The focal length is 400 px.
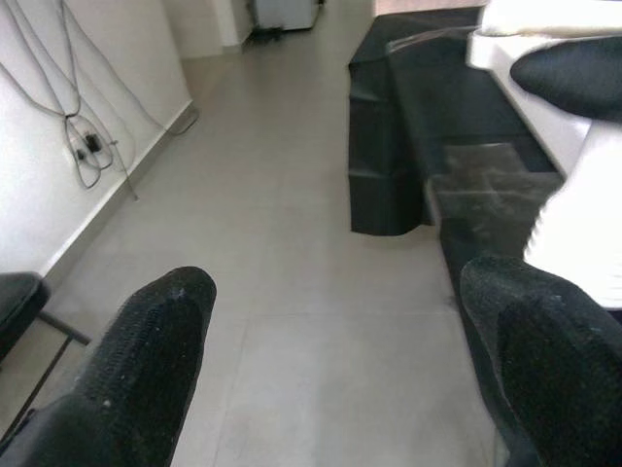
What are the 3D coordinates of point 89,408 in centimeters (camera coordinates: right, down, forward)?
(-3.3, 2.6, 5.8)

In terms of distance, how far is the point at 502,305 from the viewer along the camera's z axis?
0.263 feet

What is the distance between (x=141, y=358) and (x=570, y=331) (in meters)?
0.072

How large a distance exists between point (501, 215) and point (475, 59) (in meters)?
0.328

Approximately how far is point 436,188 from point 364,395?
0.705 metres

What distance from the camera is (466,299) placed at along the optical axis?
97 mm

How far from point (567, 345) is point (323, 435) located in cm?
88.8

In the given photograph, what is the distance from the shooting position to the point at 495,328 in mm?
82

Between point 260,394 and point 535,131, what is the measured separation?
2.655 feet

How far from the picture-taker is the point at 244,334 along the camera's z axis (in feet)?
3.497

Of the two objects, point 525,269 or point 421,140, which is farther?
point 421,140

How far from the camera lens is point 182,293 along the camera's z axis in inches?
3.19

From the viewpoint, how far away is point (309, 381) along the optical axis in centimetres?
94.2

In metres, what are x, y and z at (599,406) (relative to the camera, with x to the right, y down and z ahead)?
(0.043, 0.027, 0.060)

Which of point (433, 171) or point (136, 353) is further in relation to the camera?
point (433, 171)

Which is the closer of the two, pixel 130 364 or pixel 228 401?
pixel 130 364

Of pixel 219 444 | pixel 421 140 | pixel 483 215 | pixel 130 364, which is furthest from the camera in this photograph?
pixel 219 444

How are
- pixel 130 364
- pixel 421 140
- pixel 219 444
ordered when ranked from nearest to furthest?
1. pixel 130 364
2. pixel 421 140
3. pixel 219 444

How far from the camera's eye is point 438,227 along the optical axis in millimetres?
303

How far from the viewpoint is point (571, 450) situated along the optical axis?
0.208 ft

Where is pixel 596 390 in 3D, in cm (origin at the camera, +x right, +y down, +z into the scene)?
(4.3, 2.4, 6.1)

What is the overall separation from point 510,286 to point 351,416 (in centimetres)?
88.7

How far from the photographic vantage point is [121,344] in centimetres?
6.6
